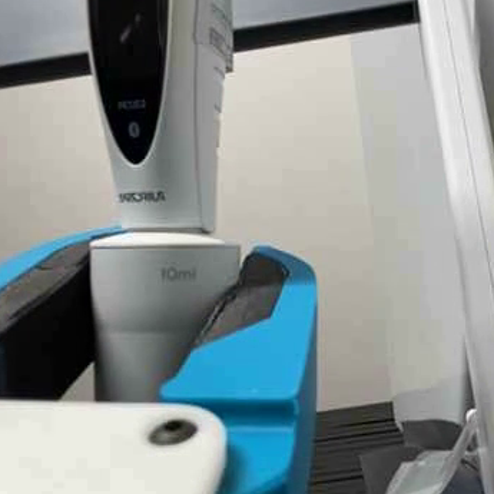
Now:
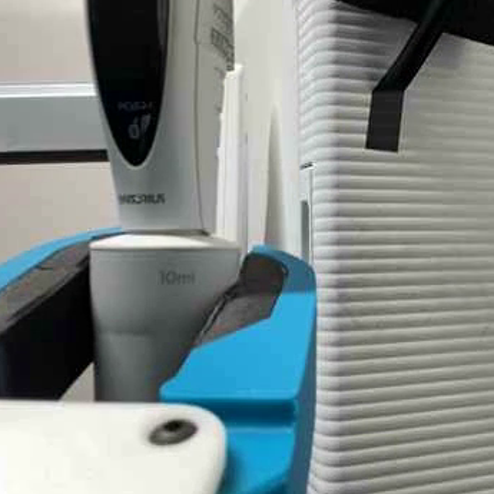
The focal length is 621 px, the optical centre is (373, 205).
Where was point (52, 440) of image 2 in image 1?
on the gripper
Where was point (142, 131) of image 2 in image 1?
moved
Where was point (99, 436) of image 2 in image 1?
on the gripper
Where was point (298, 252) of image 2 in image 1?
out of view
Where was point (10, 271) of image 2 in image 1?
on the gripper
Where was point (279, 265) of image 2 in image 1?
on the gripper
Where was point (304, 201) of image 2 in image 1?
out of view
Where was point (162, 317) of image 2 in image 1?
moved
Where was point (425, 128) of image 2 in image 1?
out of view
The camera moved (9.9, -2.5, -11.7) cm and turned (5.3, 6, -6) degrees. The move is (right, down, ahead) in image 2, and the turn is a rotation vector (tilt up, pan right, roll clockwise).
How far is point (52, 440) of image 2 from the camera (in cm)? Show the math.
Same point in image 1: it moves with the camera, so can't triangulate
Depth ~ 6.3 cm
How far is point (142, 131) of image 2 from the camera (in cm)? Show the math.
Same point in image 1: it moved, so can't triangulate
Depth ~ 11.3 cm
